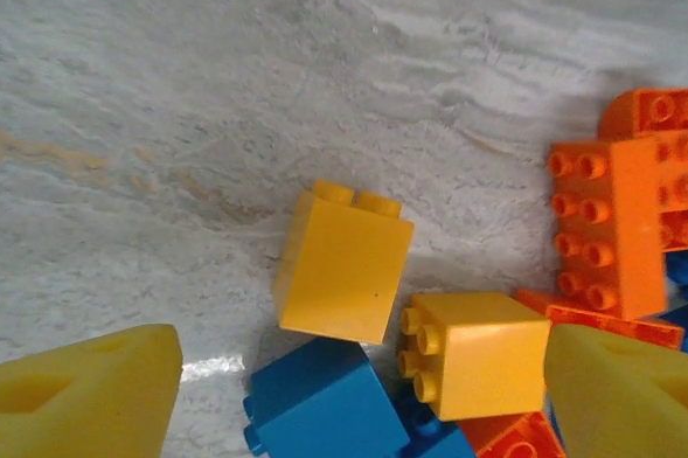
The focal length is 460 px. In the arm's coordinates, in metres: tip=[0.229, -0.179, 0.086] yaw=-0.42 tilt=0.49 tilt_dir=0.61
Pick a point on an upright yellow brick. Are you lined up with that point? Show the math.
Upright yellow brick: at (341, 262)
Spot straight below the gripper: (325, 296)
Error right in the picture ≈ 0.004 m
Error up in the picture ≈ 0.010 m
Picture right, in the arm's axes = (cos(yaw), sin(yaw)) = (cos(-0.42), sin(-0.42)) = (0.913, -0.408)
Picture up, in the arm's axes = (-sin(yaw), cos(yaw)) = (0.408, 0.913)
Move = error right × picture right + error up × picture up = 0.004 × (0.913, -0.408) + 0.010 × (0.408, 0.913) = (0.008, 0.007) m
Target = tip + move = (0.229, -0.179) + (0.008, 0.007) = (0.237, -0.172) m
Length of the move = √(0.008² + 0.007²) = 0.011 m
Lined up (within 0.02 m)? 0.011 < 0.02, so yes
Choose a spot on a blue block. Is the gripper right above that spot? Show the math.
Blue block: at (321, 406)
Spot straight below the gripper: (325, 296)
Error right in the picture ≈ -0.001 m
Error up in the picture ≈ -0.033 m
Picture right, in the arm's axes = (cos(yaw), sin(yaw)) = (cos(-0.42), sin(-0.42)) = (0.913, -0.408)
Picture up, in the arm's axes = (-sin(yaw), cos(yaw)) = (0.408, 0.913)
Move = error right × picture right + error up × picture up = -0.001 × (0.913, -0.408) + (-0.033) × (0.408, 0.913) = (-0.014, -0.030) m
Target = tip + move = (0.229, -0.179) + (-0.014, -0.030) = (0.215, -0.209) m
Length of the move = √((-0.014)² + (-0.030)²) = 0.033 m
Lined up (within 0.02 m)? 0.033 ≥ 0.02, so no
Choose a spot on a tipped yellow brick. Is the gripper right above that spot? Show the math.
Tipped yellow brick: at (479, 352)
Spot straight below the gripper: (325, 296)
Error right in the picture ≈ 0.051 m
Error up in the picture ≈ -0.022 m
Picture right, in the arm's axes = (cos(yaw), sin(yaw)) = (cos(-0.42), sin(-0.42)) = (0.913, -0.408)
Picture up, in the arm's axes = (-sin(yaw), cos(yaw)) = (0.408, 0.913)
Move = error right × picture right + error up × picture up = 0.051 × (0.913, -0.408) + (-0.022) × (0.408, 0.913) = (0.038, -0.041) m
Target = tip + move = (0.229, -0.179) + (0.038, -0.041) = (0.267, -0.220) m
Length of the move = √(0.038² + (-0.041)²) = 0.056 m
Lined up (within 0.02 m)? 0.056 ≥ 0.02, so no
